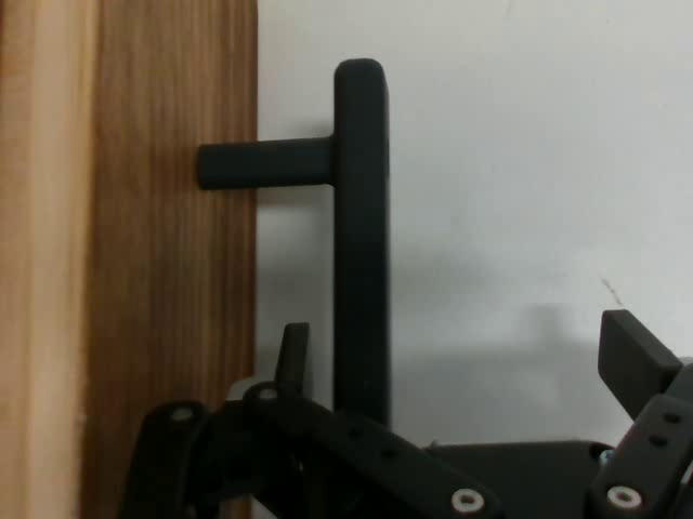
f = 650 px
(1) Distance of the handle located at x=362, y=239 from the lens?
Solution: 6.8 in
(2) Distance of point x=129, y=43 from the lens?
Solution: 5.9 in
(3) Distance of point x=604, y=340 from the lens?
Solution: 7.1 in
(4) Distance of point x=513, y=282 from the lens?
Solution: 8.7 in
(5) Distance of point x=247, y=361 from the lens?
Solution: 8.8 in
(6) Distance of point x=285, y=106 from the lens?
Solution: 9.7 in
